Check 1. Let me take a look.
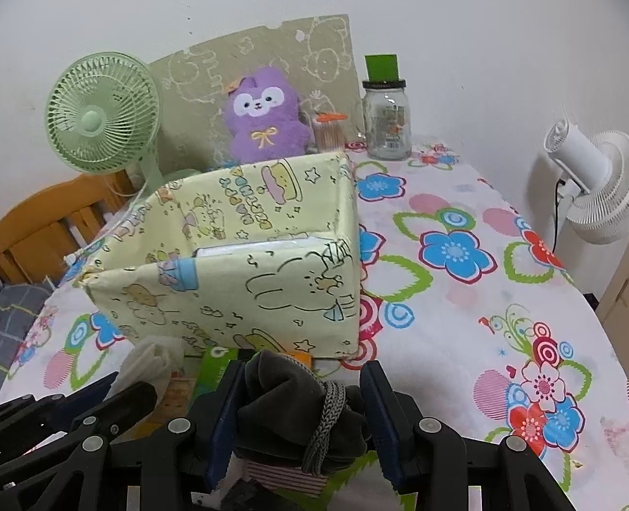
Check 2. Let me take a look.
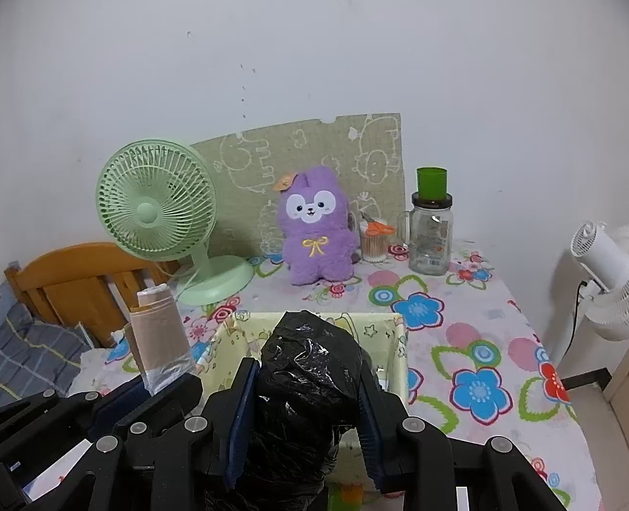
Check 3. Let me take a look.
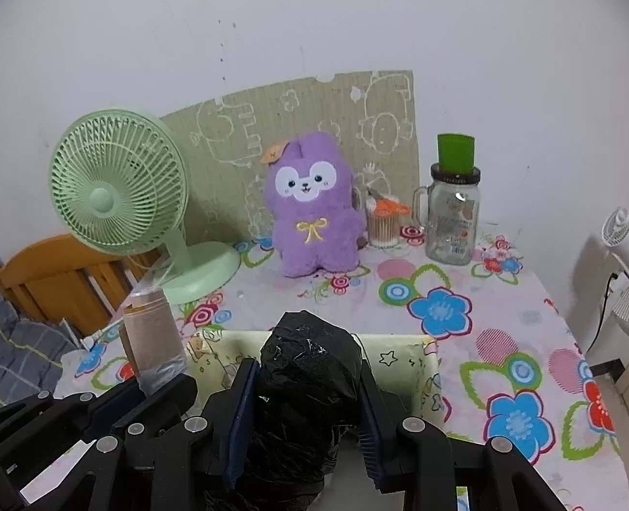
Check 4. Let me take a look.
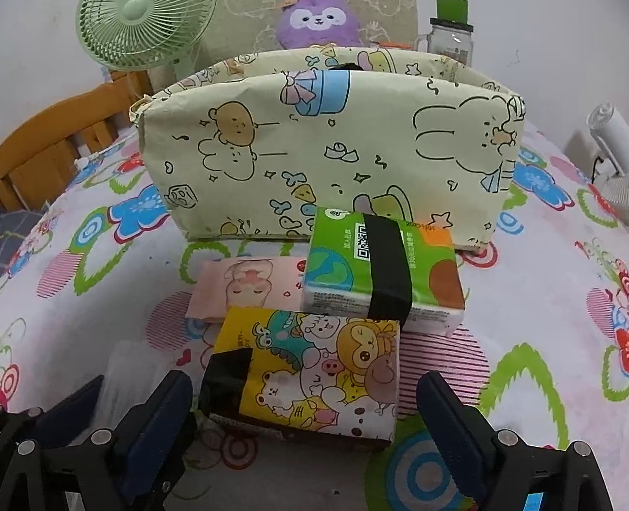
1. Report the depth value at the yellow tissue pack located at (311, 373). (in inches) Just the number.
4.0
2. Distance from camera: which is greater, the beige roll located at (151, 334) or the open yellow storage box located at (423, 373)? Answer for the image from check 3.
open yellow storage box
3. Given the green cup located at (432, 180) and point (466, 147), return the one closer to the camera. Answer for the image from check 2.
green cup located at (432, 180)
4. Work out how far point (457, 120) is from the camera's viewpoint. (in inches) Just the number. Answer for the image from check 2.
20.3
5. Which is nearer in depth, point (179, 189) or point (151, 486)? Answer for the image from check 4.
point (151, 486)
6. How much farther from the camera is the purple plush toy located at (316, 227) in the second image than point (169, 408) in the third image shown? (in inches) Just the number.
16.8
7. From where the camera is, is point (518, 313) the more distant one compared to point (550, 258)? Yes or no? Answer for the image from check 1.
No
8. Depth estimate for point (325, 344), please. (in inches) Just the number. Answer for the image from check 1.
7.4
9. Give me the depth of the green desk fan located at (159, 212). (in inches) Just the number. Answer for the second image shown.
16.4
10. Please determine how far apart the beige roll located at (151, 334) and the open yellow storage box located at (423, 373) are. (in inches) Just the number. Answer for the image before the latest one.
6.7
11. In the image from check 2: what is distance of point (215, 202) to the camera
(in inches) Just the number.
17.9
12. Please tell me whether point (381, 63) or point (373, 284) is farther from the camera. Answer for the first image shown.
point (381, 63)
